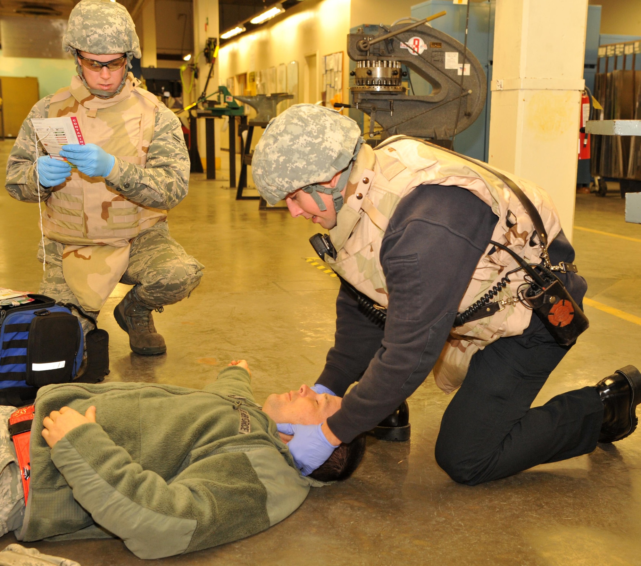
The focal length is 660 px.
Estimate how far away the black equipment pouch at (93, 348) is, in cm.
273.8
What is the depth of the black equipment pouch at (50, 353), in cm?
235.5
